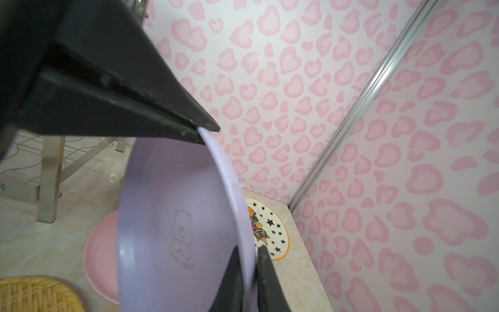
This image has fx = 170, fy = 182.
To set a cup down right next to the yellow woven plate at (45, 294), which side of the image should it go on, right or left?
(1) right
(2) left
2

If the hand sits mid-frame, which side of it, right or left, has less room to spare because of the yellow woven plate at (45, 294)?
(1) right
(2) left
2

